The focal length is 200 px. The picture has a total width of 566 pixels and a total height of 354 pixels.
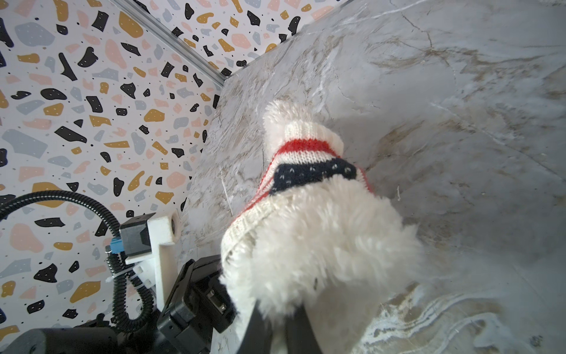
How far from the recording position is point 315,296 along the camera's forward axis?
7.8 cm

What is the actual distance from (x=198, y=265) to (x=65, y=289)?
0.564 meters

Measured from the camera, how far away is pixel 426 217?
0.221m

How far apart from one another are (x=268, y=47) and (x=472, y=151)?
60.0cm

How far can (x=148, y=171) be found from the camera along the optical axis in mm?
646

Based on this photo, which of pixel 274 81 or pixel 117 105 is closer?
pixel 274 81

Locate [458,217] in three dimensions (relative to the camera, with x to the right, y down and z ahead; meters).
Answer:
(0.185, 0.041, 0.204)

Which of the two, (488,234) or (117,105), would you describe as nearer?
(488,234)

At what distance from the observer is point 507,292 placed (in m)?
0.168

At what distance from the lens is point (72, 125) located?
0.530 m

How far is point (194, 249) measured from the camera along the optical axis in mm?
526

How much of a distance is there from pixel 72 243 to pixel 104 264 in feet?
0.310

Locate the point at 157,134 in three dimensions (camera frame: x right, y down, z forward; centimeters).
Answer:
(-40.6, -12.6, 66.7)

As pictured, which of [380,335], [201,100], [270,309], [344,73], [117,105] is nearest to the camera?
[270,309]

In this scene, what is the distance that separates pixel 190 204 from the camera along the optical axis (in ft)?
2.054

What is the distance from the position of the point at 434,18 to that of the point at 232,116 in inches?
19.74

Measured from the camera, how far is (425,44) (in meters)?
0.287

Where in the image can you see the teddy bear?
(321, 245)
